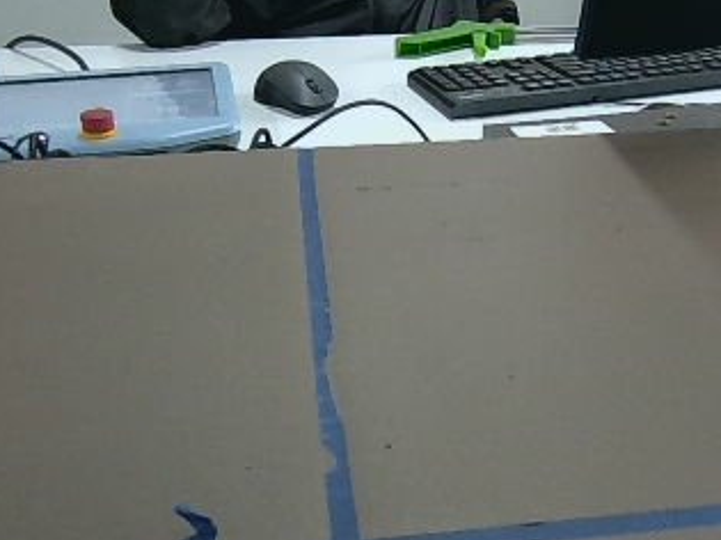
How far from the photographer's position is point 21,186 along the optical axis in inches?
26.19

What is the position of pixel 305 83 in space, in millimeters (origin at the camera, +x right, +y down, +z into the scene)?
(-57, -194, 1110)

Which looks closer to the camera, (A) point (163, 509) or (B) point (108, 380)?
(A) point (163, 509)

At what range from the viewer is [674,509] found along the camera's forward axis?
1.241ft

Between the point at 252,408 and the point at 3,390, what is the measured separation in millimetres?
109

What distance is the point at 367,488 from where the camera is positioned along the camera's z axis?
39.5 centimetres

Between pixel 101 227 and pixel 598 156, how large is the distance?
32.0 centimetres

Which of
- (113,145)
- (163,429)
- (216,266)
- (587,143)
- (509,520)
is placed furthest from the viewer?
(113,145)

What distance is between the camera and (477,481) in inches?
15.63

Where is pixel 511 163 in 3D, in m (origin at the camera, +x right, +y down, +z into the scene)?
(0.099, -0.070, 0.688)

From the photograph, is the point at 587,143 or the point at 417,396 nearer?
the point at 417,396

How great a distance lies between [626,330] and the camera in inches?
19.41

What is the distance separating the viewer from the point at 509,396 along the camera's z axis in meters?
0.447

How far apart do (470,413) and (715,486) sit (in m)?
0.102

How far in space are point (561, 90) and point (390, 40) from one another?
321 mm

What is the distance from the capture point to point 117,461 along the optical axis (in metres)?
0.416

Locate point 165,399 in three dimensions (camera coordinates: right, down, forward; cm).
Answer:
(-8.2, 5.5, 45.2)

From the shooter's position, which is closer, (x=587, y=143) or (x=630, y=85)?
(x=587, y=143)

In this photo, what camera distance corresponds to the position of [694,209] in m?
0.616

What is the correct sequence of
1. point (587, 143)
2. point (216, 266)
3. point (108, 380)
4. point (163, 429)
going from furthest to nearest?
1. point (587, 143)
2. point (216, 266)
3. point (108, 380)
4. point (163, 429)

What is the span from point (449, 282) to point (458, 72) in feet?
2.203

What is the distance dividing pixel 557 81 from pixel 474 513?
2.696 ft

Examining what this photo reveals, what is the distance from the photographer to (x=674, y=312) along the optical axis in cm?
50.8
